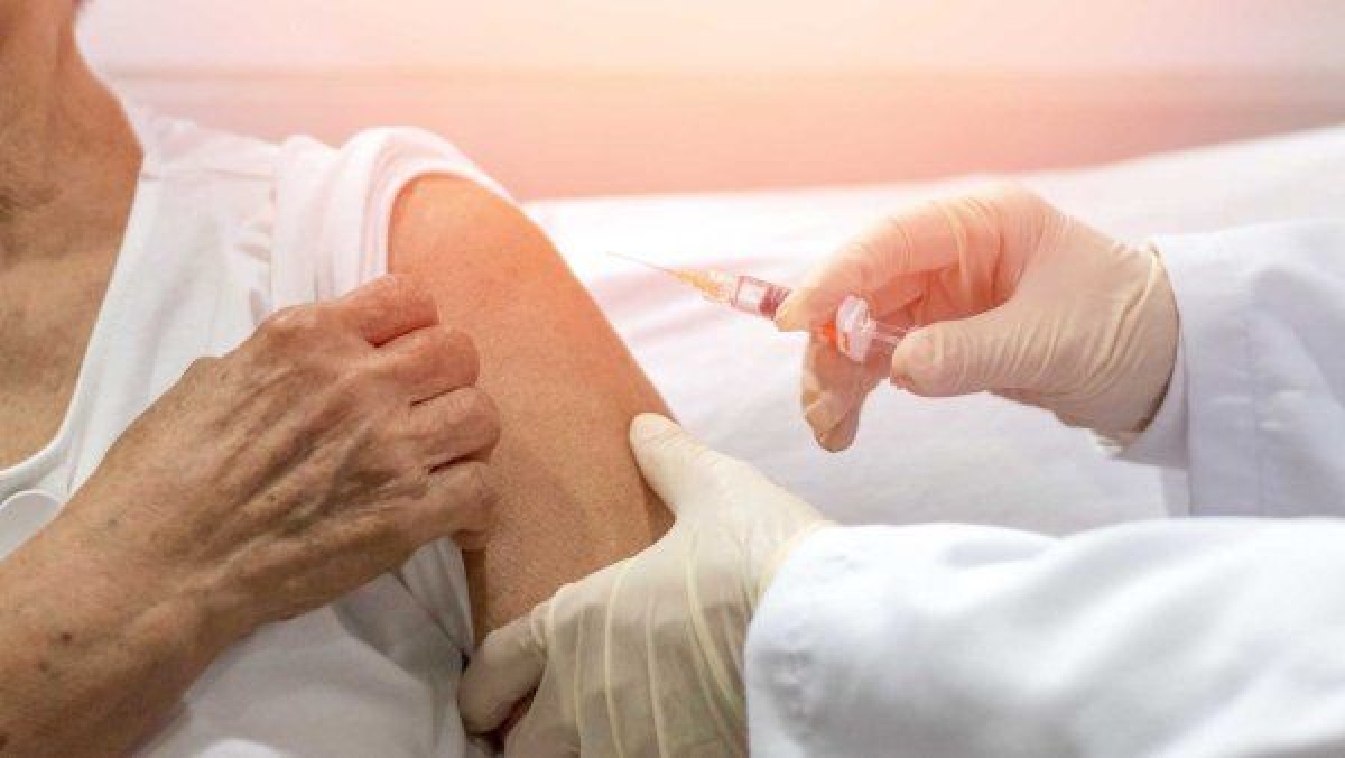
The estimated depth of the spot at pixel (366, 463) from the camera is 705 millimeters.
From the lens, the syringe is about 752 millimeters away.
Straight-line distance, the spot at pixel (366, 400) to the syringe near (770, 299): 141 millimeters.
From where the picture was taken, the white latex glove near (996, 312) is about 768 millimeters away.
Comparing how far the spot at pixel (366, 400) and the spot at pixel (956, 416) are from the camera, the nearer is the spot at pixel (366, 400).
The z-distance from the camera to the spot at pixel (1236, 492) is 805 millimeters.
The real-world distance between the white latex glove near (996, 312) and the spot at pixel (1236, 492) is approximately 118 millimeters.
